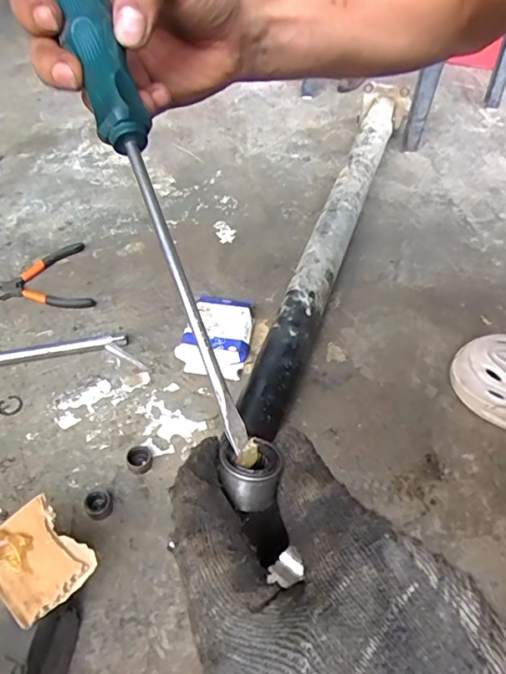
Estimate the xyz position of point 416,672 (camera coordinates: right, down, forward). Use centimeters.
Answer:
(4.3, 8.9, 13.5)

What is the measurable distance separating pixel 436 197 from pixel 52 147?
0.584 m

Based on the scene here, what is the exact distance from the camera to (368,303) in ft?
2.112

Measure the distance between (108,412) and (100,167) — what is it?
0.413 meters

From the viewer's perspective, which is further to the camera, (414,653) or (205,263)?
(205,263)

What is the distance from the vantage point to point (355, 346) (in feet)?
1.973

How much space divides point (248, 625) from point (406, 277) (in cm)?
58.9

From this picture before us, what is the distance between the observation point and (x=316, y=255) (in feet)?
1.984

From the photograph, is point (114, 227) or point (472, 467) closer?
point (472, 467)

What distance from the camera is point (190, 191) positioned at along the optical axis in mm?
744

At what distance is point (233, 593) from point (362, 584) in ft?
0.123

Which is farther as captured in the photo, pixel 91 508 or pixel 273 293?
pixel 273 293

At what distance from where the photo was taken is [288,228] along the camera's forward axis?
71.8 cm

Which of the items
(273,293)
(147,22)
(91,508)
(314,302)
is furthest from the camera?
(273,293)

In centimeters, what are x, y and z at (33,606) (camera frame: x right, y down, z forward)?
(-14.7, 18.1, 33.3)

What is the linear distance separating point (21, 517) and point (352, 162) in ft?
1.921

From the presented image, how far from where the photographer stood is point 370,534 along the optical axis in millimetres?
154

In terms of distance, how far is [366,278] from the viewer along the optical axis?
66.9cm

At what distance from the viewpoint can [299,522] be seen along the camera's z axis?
0.565 ft

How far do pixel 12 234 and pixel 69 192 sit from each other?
106 millimetres

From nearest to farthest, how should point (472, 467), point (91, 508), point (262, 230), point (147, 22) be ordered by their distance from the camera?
point (147, 22)
point (91, 508)
point (472, 467)
point (262, 230)

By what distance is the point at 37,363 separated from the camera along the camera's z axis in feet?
1.865

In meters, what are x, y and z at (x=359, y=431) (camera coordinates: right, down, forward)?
(0.113, 0.101, 0.538)
